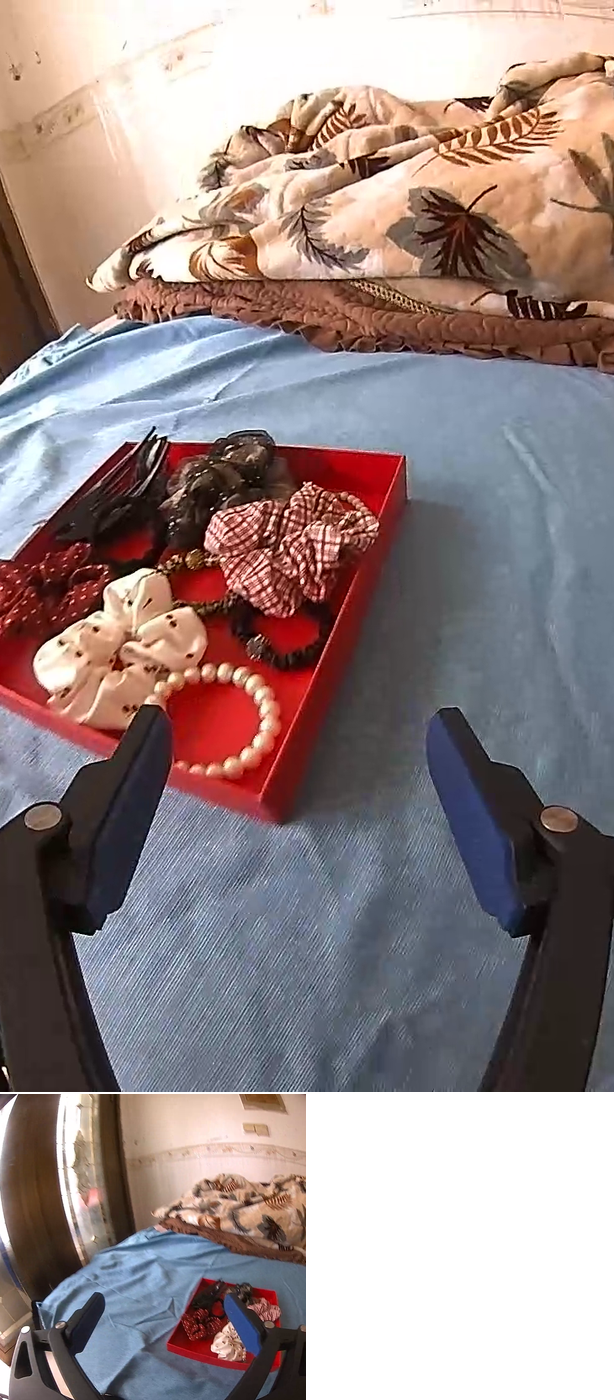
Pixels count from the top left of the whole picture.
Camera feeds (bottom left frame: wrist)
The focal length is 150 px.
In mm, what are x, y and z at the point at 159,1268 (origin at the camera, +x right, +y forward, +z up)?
(22, 519, -77)

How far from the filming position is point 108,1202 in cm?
106.0

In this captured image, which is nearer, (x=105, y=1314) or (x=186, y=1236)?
(x=105, y=1314)

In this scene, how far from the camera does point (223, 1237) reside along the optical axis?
2.016 feet

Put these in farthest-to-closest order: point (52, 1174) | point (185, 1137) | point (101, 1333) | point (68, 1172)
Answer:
point (185, 1137)
point (68, 1172)
point (52, 1174)
point (101, 1333)

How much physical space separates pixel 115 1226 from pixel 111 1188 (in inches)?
12.29

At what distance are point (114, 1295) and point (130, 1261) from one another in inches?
7.80

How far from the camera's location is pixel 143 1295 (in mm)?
412

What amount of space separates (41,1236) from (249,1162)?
131.2cm

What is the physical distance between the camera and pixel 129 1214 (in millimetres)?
1249

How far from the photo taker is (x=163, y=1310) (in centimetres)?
34.8

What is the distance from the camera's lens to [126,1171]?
111.6cm

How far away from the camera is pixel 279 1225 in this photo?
1.357 feet

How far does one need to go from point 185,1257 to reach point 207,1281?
0.186m

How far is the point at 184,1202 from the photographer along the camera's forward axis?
802 millimetres

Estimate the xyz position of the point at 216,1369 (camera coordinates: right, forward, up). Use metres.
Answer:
(0.114, 0.178, -0.230)

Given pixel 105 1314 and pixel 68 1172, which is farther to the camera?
pixel 68 1172
